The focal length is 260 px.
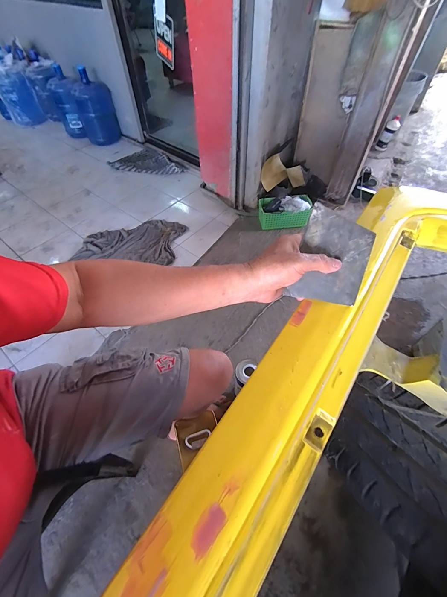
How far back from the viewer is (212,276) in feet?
1.137

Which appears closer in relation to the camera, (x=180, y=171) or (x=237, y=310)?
(x=237, y=310)

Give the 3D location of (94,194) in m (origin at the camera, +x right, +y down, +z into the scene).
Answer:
(-0.883, -0.711, 1.782)

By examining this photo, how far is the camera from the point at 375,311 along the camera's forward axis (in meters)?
0.373

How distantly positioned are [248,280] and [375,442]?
1.021 feet

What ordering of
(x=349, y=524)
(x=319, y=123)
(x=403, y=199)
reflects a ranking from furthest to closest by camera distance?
(x=319, y=123) > (x=349, y=524) > (x=403, y=199)

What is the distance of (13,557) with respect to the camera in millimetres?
364

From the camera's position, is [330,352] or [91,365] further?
[91,365]

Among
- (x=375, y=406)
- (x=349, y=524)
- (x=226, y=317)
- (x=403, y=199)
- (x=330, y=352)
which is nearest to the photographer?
(x=330, y=352)

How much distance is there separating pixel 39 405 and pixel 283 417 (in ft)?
1.292

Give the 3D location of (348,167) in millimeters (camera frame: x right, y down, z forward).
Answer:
(807, -845, 1684)

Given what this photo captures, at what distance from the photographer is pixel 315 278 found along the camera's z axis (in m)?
0.373

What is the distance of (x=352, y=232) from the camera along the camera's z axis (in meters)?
0.383

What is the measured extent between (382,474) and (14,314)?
1.611 feet

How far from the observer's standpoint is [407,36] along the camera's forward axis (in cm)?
118.5

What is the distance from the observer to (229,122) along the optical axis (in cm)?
143.2

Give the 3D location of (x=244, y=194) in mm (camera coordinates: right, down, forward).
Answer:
(130, -650, 1637)

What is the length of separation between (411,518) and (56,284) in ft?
1.667

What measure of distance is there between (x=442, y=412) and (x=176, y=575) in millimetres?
357

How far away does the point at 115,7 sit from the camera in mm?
1739

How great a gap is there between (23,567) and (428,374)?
2.011 ft

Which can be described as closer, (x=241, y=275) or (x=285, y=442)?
(x=285, y=442)

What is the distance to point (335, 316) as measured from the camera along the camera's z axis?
359 mm
